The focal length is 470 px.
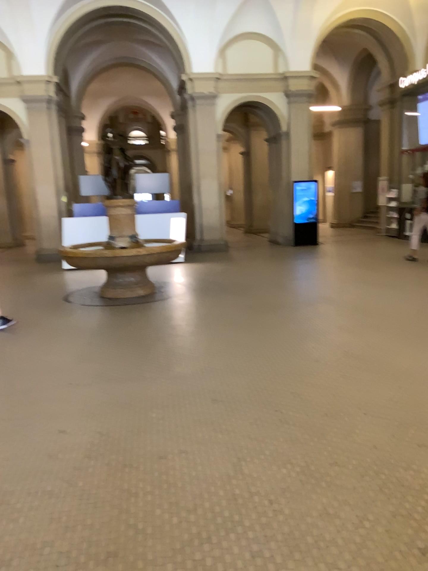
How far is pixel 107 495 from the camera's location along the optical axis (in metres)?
2.36

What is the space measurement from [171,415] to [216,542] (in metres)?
1.25

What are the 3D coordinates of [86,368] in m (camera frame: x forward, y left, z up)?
(4.18, 1.13, -0.74)

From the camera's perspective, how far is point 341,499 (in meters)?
2.24

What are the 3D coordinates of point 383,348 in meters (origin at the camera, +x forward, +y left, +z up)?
(4.29, -1.53, -0.58)

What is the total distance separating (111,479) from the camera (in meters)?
2.49

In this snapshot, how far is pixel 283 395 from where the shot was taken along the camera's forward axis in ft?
11.3

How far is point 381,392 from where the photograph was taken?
338 centimetres

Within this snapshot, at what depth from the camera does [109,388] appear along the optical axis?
3.71m

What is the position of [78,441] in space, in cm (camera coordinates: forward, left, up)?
(290, 84, -96)

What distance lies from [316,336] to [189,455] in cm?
237

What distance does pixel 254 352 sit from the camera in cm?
439

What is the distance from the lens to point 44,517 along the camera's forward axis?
2.22 m

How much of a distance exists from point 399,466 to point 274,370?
1544 millimetres

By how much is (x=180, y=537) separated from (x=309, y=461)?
0.85 metres

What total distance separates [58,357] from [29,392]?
0.83 m

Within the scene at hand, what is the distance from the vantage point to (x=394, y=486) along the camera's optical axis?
2.32 meters
